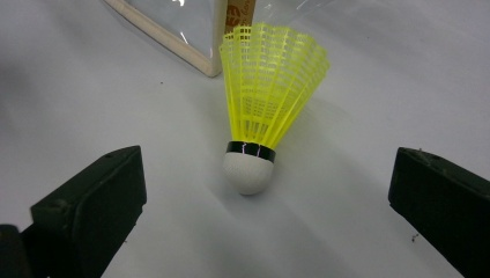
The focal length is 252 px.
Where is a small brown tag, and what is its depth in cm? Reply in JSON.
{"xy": [240, 14], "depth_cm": 15.5}
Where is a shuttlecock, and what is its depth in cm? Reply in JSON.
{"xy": [262, 116], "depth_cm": 12.5}
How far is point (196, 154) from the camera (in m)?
0.152
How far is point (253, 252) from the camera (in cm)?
12.3
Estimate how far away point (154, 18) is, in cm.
21.5
